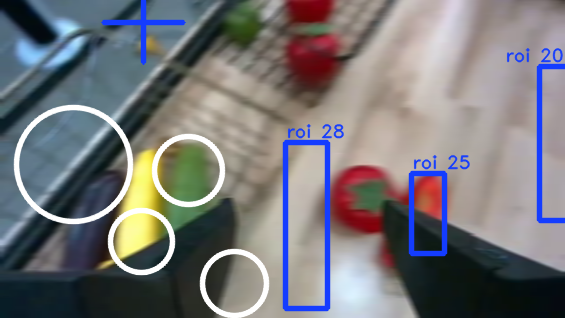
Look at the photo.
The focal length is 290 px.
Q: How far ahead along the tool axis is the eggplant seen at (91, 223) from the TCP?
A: roughly 0.131 m
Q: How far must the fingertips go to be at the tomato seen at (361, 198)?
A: roughly 0.162 m
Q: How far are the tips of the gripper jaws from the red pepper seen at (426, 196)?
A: roughly 0.232 m
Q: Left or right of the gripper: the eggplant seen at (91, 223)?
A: left
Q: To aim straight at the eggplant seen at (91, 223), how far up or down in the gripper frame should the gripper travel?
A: down 0.088 m
